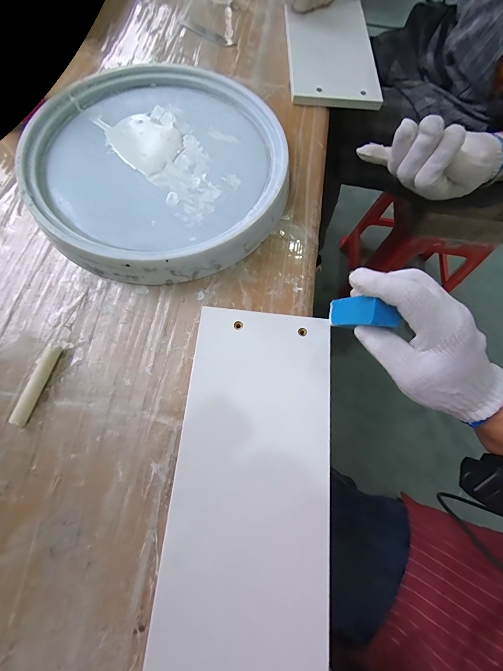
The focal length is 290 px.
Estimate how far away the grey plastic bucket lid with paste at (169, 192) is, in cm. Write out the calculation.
Edge pixels: (15, 174), (289, 174)
Physical size ≈ 32.1 cm
Size in pixels = 289 - 15 = 274 px
Depth = focal length * physical size / size in pixels = 290 * 32.1 / 274 = 34.0 cm
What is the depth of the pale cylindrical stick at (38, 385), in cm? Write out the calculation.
Edge pixels: (55, 344), (15, 426)
Physical size ≈ 8.3 cm
Size in pixels = sqrt((55 - 15)^2 + (426 - 344)^2) = 91 px
Depth = focal length * physical size / size in pixels = 290 * 8.3 / 91 = 26.5 cm
